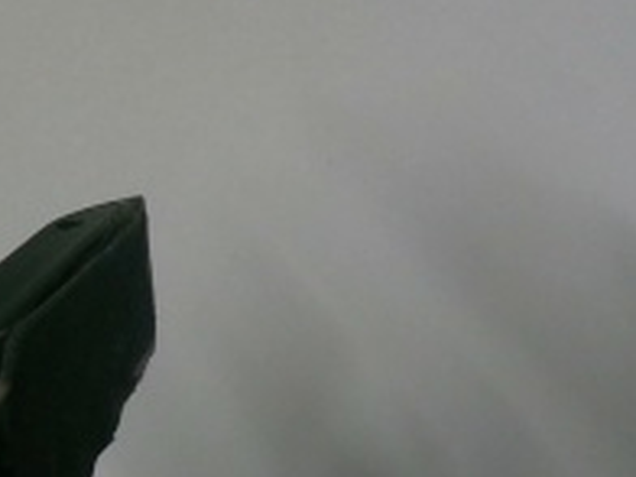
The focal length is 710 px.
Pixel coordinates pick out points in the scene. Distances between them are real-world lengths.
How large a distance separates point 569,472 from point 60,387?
0.322 feet

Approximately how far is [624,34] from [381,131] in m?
0.075

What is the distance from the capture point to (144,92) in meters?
0.198

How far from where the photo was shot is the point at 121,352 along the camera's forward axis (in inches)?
3.43

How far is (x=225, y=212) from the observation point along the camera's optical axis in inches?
6.84

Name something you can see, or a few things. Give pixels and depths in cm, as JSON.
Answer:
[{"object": "plain white sheet", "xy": [420, 17], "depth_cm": 20.0}]

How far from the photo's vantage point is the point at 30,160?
19.0 cm

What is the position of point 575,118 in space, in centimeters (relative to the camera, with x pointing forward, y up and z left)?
(17.4, 3.1, -6.6)

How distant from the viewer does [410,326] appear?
5.98 inches

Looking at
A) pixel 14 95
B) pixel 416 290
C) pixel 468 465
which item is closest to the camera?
pixel 468 465

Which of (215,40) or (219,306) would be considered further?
(215,40)

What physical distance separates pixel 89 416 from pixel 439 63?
14.1 centimetres

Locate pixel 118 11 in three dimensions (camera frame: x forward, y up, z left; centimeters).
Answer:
(21.7, 7.0, 6.1)

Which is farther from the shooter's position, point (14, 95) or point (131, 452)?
point (14, 95)

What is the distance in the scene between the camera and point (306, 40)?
20.1 cm

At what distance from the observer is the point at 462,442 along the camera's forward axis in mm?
138

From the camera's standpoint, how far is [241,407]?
0.149 metres

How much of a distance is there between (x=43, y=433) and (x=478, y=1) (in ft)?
0.566
